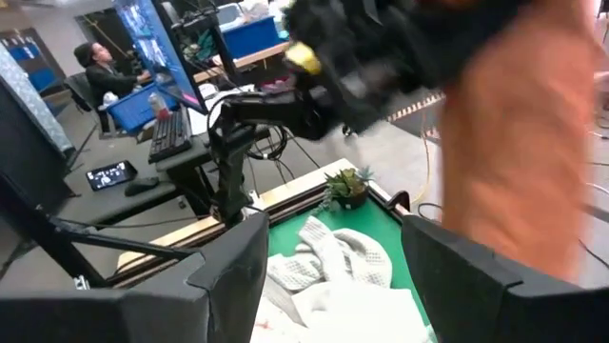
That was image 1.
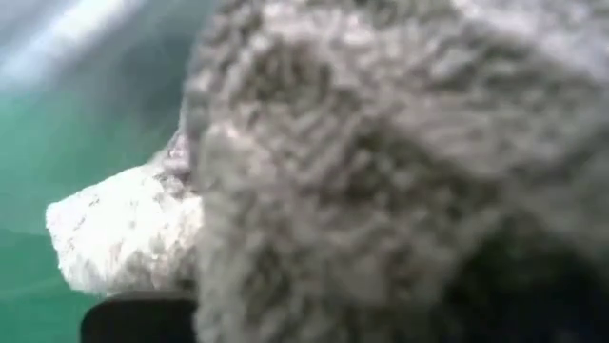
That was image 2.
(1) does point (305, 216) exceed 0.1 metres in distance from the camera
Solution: no
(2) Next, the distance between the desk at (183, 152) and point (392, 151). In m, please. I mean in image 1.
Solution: 1.93 metres
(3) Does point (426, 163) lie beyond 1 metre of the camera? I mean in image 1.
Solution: yes
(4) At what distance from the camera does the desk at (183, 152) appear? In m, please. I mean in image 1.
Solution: 1.07 metres
